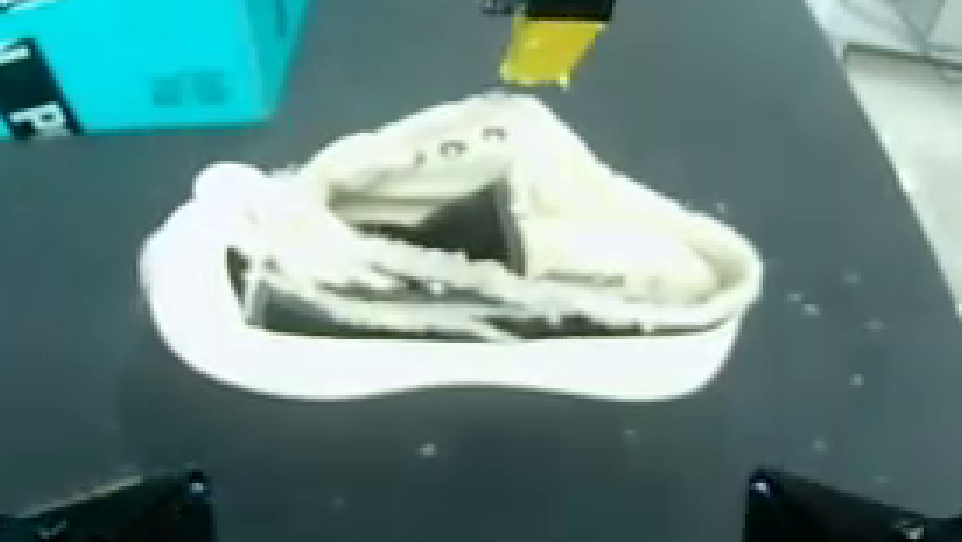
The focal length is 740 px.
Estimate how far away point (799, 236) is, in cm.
38.0
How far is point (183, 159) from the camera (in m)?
0.41
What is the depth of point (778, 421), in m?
0.31
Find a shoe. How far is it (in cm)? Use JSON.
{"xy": [460, 295], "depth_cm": 25.5}
